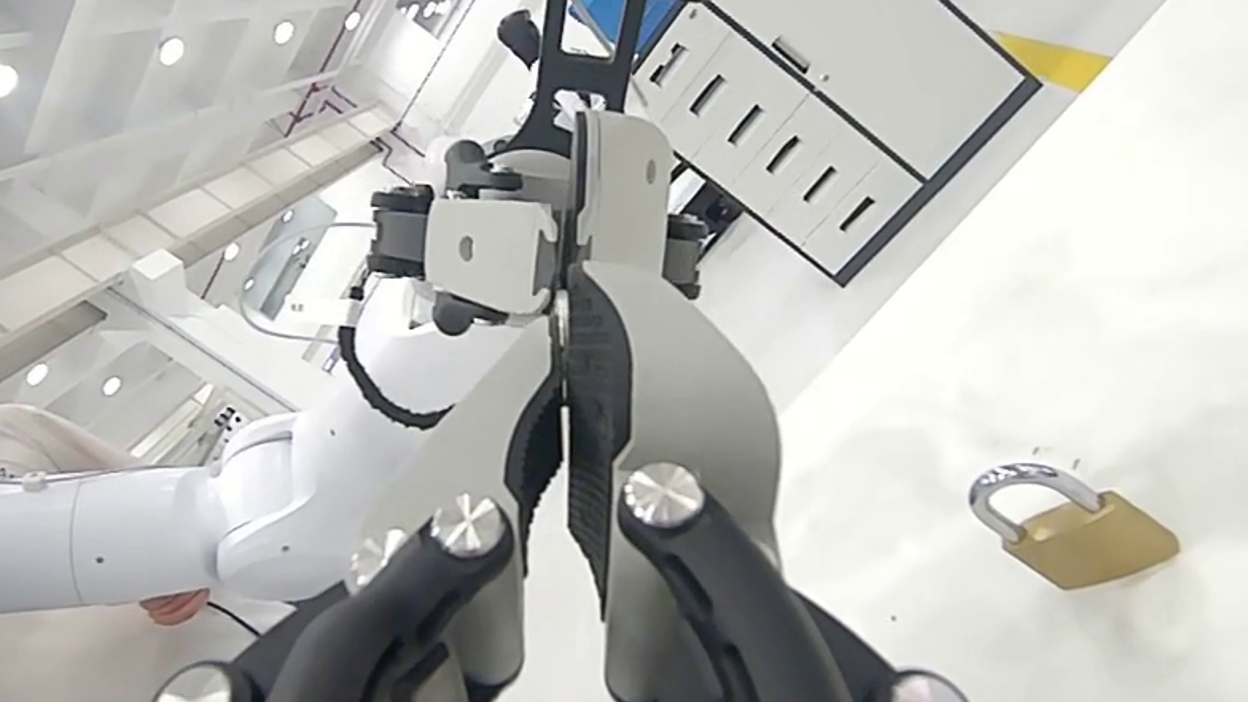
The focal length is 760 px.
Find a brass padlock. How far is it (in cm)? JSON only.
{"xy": [1094, 538], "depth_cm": 24.8}
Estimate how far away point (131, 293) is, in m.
4.78
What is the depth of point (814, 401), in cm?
50.7
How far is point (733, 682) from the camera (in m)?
0.07
